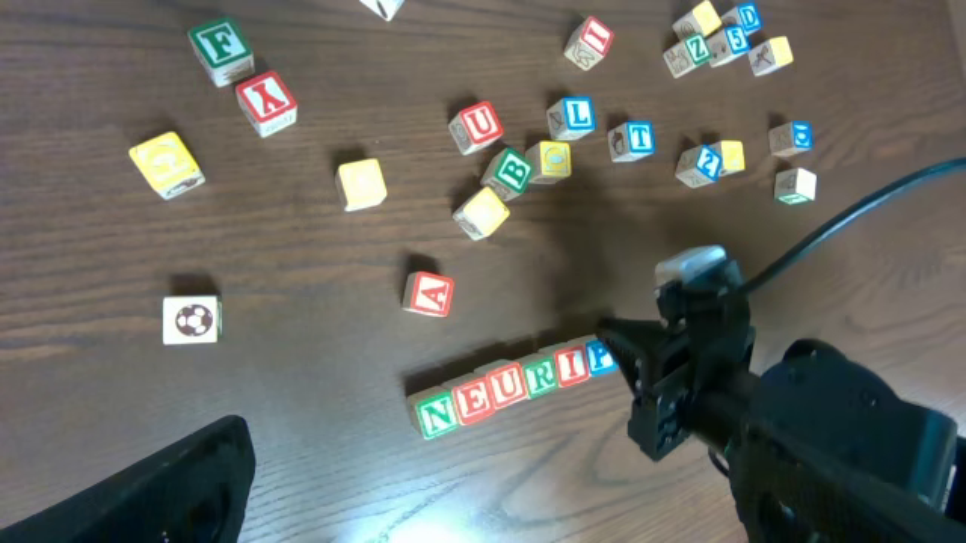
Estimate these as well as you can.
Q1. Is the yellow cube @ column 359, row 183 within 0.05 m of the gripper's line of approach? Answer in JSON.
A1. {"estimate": false}

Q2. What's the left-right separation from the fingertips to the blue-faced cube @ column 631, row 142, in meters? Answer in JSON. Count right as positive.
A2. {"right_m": 0.14}

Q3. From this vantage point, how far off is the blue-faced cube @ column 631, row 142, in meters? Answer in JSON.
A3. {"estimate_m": 0.46}

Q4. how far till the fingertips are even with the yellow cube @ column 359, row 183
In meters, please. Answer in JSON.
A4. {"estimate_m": 0.28}

